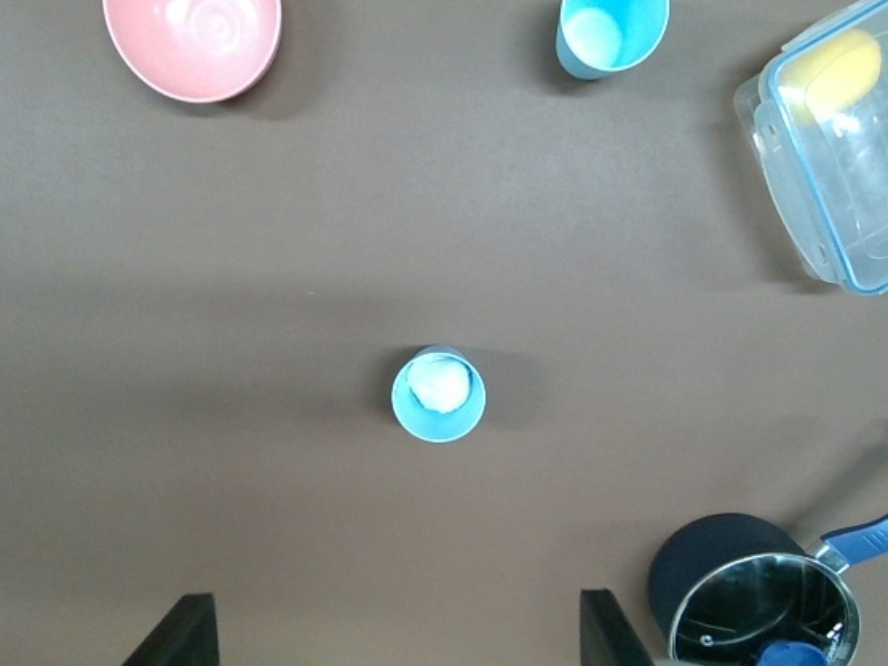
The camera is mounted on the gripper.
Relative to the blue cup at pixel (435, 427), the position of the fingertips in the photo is lower.
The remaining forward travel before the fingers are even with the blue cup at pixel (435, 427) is 38 cm.
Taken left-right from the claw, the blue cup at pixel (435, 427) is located 1 cm right.
